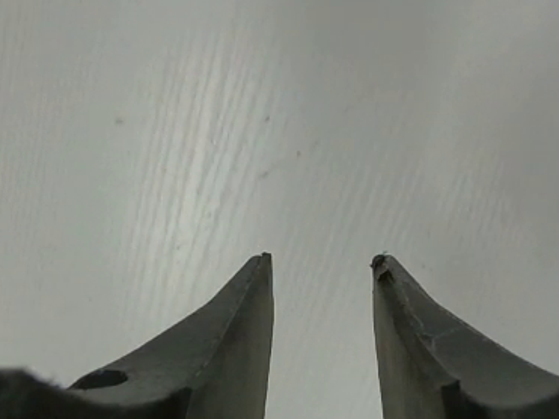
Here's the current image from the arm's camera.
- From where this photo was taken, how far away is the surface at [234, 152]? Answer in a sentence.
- The distance from the camera to the surface at [234, 152] comes out to 26.8 centimetres.
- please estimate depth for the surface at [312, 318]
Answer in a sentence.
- The surface at [312, 318] is at a depth of 27.4 centimetres.
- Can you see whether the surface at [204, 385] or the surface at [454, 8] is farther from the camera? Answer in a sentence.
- Given the surface at [204, 385] and the surface at [454, 8], the farther one from the lens is the surface at [454, 8].
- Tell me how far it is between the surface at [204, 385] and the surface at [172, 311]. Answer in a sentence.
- The actual distance between the surface at [204, 385] and the surface at [172, 311] is close to 22.1 centimetres.
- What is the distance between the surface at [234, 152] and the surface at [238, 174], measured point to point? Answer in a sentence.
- The actual distance between the surface at [234, 152] and the surface at [238, 174] is close to 1.0 centimetres.
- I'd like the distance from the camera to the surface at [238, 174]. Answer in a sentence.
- The surface at [238, 174] sits 26.9 centimetres from the camera.
